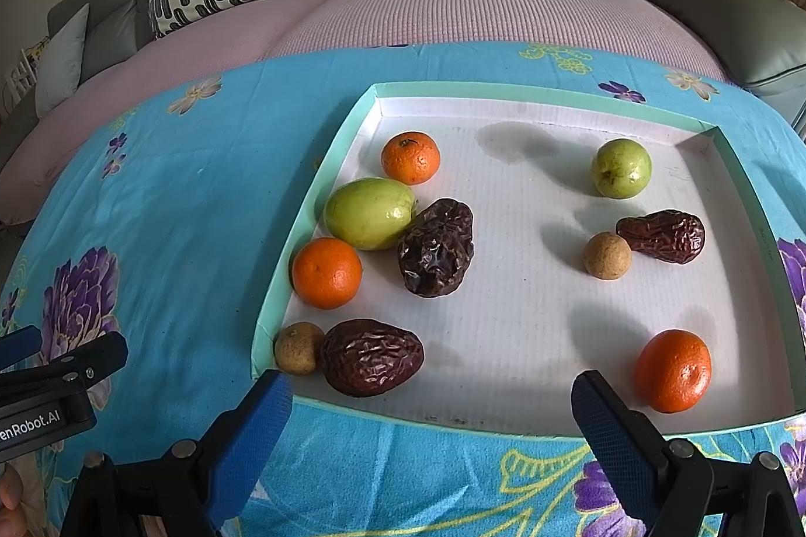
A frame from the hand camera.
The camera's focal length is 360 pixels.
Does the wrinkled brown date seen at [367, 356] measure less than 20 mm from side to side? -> No.
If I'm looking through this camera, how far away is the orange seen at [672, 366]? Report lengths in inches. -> 4.9
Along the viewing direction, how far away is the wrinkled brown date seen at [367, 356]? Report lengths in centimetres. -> 14.4
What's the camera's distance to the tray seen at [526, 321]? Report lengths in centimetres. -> 17.5
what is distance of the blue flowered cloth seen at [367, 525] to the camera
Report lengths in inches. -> 5.1
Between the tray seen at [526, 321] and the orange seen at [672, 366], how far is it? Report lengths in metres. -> 0.077
